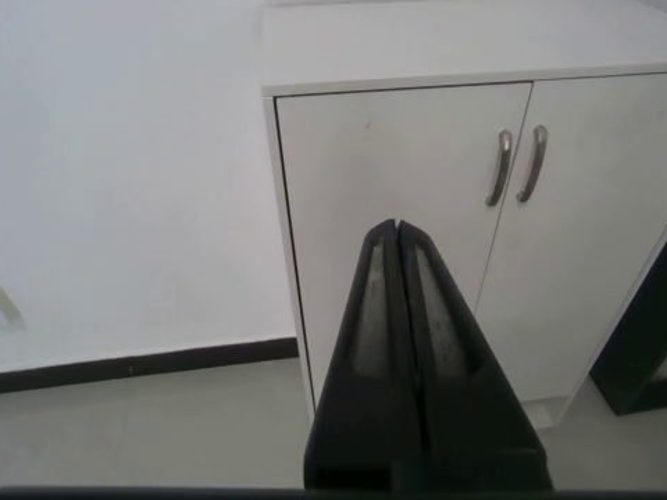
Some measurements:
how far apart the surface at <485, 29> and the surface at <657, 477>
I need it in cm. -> Approximately 87.6 centimetres.
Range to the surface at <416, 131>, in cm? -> It's about 40.5 centimetres away.
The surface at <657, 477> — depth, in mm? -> I'd say 813 millimetres.
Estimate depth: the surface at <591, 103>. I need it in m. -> About 0.412 metres from the camera.
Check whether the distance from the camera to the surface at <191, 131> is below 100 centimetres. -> Yes.
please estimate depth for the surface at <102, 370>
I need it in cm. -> The surface at <102, 370> sits about 95.8 centimetres away.
